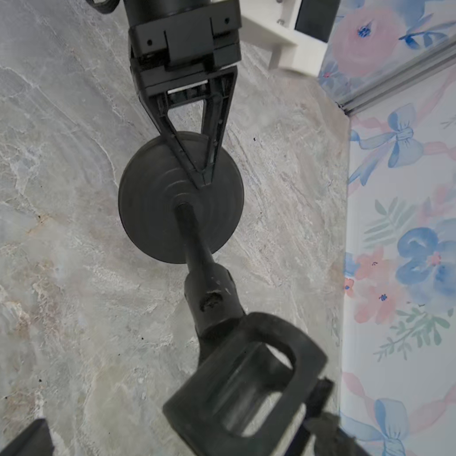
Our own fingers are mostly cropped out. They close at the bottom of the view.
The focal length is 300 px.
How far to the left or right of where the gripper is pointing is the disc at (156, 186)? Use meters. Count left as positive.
+0.027

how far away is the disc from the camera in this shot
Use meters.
0.245

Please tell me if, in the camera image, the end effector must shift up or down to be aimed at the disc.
up

